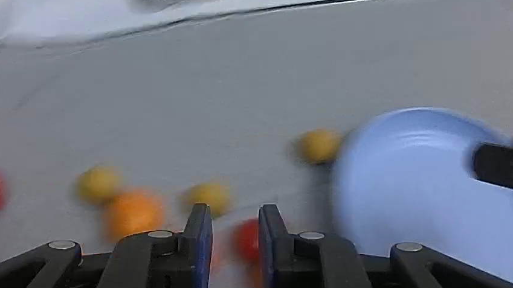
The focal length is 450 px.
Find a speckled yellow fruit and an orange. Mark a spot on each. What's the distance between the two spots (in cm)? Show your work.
Speckled yellow fruit: at (99, 183), depth ≈ 28.7 cm
Orange: at (136, 210), depth ≈ 26.5 cm
Difference in the image plane ≈ 3.3 cm
Depth difference = 28.7 − 26.5 = 2.2 cm
Total distance = √(difference in the image plane² + depth difference²) = √(3.3² + 2.2²) = 4.0 cm
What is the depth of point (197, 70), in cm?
39.0
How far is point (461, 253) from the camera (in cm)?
29.8
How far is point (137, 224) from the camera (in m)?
0.261
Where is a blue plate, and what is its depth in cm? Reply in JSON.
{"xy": [405, 183], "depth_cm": 33.5}
